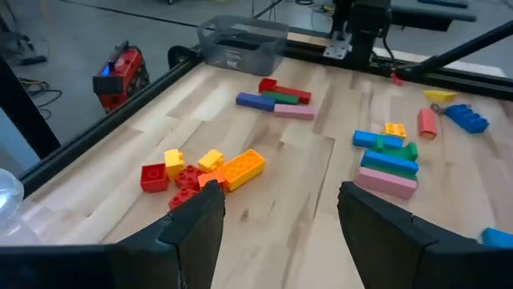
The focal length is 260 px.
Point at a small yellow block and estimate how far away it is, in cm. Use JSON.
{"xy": [209, 163], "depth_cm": 35.3}
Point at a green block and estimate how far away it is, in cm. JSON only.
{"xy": [287, 99], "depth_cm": 50.8}
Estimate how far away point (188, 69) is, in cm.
60.7
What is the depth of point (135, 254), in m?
0.042
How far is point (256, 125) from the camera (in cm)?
46.8
